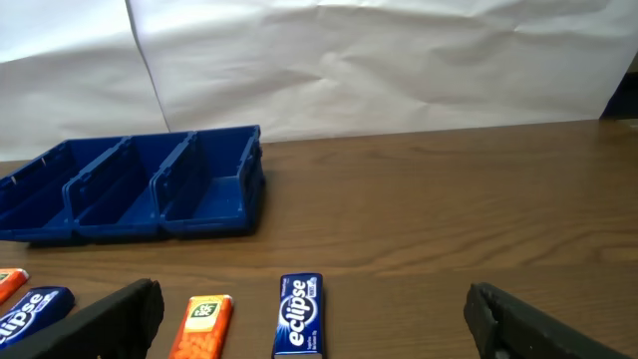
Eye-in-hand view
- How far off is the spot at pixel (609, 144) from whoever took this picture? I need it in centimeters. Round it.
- About 52 centimeters from the camera.
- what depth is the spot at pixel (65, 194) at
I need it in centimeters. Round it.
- It's roughly 36 centimeters from the lens.
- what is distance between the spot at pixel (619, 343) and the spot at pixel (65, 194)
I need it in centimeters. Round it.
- Roughly 53 centimeters.
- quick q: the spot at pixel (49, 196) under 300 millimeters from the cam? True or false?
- False
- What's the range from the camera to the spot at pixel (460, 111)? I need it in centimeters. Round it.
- That's 59 centimeters.
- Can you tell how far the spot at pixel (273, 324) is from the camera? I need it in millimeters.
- Close to 282 millimeters.
